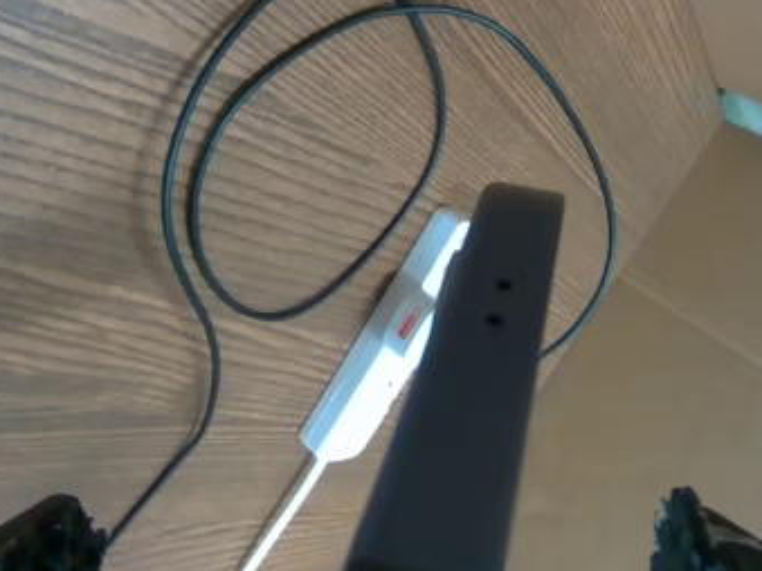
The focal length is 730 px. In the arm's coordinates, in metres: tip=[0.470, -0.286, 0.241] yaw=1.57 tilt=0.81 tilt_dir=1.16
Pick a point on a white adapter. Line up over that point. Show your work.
White adapter: pixel (376, 367)
Spot straight below the gripper: (379, 536)
Error right in the picture ≈ 0.199 m
Error up in the picture ≈ -0.316 m (as if seen from straight overhead; perspective puts the point's pixel above the landing spot)
Picture right, in the arm's axes = (cos(yaw), sin(yaw)) = (cos(1.57), sin(1.57)) = (0.001, 1.000)
Picture up, in the arm's axes = (-sin(yaw), cos(yaw)) = (-1.000, 0.001)
Move = error right × picture right + error up × picture up = 0.199 × (0.001, 1.000) + (-0.316) × (-1.000, 0.001) = (0.316, 0.199) m
Goal = tip + move = (0.470, -0.286) + (0.316, 0.199) = (0.786, -0.087) m
Length of the move = √(0.316² + 0.199²) = 0.373 m
Lined up before moving (within 0.02 m)? 0.373 ≥ 0.02, so no
